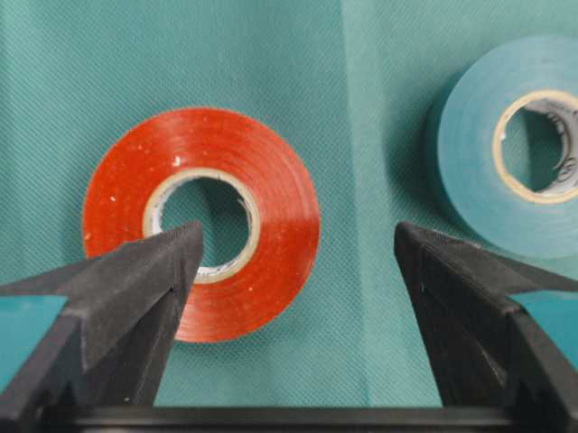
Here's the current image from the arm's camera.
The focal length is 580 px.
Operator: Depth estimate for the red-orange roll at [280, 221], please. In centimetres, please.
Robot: 18.2cm
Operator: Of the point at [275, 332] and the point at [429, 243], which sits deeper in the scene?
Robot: the point at [275, 332]
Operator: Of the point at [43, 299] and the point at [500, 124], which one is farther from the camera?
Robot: the point at [500, 124]
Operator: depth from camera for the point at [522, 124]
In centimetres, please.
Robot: 20.3cm
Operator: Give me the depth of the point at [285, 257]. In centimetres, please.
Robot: 18.3cm
